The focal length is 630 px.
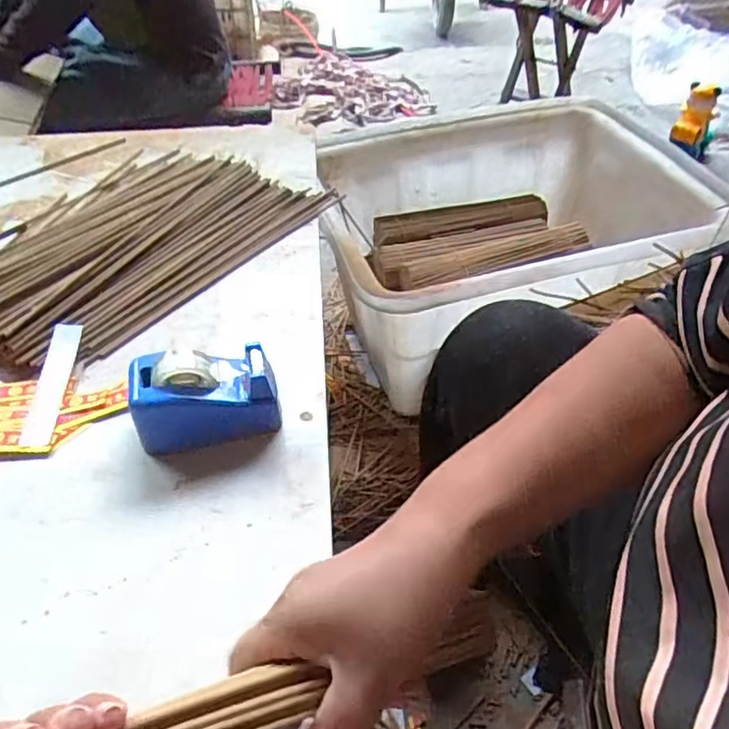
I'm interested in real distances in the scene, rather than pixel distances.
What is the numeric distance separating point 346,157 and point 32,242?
1.849 ft

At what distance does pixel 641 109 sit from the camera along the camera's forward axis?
1730 millimetres

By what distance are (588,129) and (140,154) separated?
2.462 feet

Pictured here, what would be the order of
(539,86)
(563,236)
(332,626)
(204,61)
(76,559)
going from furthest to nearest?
(539,86) → (204,61) → (563,236) → (76,559) → (332,626)

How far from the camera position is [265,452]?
0.444m

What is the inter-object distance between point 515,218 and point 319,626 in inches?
37.67

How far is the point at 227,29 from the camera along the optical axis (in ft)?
5.957

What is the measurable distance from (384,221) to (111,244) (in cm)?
54.7

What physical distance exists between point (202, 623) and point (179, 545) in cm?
5.3

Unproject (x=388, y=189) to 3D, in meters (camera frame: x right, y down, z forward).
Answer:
(0.040, -0.292, 1.068)

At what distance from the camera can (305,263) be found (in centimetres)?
61.0

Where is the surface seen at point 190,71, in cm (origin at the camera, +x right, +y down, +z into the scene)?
(-31.4, -52.7, 115.5)

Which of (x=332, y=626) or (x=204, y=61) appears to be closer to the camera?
(x=332, y=626)

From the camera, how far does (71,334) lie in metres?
0.515

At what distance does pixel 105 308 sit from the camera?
543 millimetres

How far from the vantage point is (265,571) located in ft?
1.250

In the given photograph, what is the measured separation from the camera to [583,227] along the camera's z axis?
3.390 ft

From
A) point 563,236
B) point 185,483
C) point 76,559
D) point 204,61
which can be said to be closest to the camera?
point 76,559

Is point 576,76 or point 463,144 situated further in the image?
point 576,76

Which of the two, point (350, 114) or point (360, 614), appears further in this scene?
point (350, 114)

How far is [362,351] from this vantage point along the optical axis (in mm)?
1098

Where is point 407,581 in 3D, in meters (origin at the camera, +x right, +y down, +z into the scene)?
(0.017, 0.090, 0.255)

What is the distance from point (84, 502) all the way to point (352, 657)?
0.826 ft
